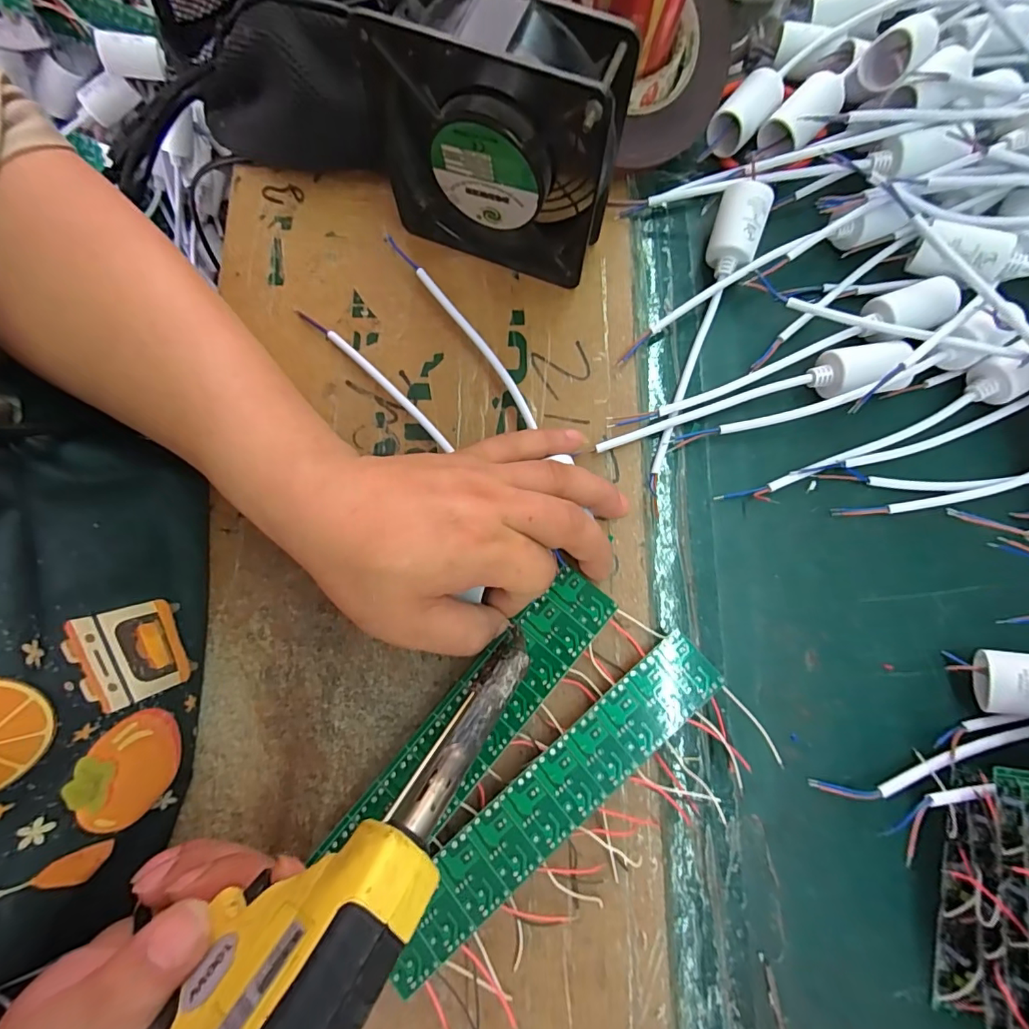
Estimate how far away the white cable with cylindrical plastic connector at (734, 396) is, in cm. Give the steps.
Opposite edges: (596, 444), (911, 347)
Real span ≈ 18.8 cm
Span in pixels = √((911 − 596)² + (444 − 347)²) = 330 px
Focal length ≈ 500 px
Depth = focal length × real span ÷ span in pixels = 500 × 18.8 ÷ 330 = 28.5 cm
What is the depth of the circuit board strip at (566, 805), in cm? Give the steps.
Opposite edges: (390, 975), (708, 660)
Real span ≈ 21.5 cm
Span in pixels = √((708 − 390)² + (975 − 660)²) = 448 px
Depth = focal length × real span ÷ span in pixels = 500 × 21.5 ÷ 448 = 24.0 cm
